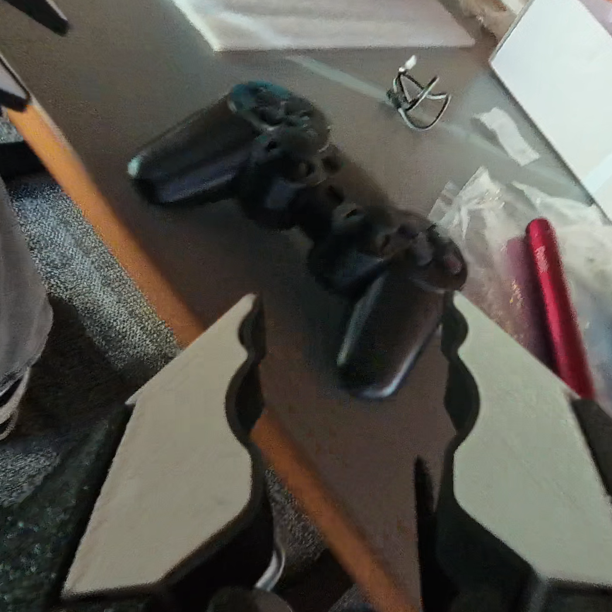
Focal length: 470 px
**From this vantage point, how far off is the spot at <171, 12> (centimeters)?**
32.1 centimeters

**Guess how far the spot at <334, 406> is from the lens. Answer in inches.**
7.9 inches

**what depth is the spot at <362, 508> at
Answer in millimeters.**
179 millimeters

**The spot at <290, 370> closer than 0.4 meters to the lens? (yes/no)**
Yes

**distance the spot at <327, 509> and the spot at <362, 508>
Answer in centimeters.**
1.4 centimeters

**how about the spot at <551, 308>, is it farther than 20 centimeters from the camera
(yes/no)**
Yes

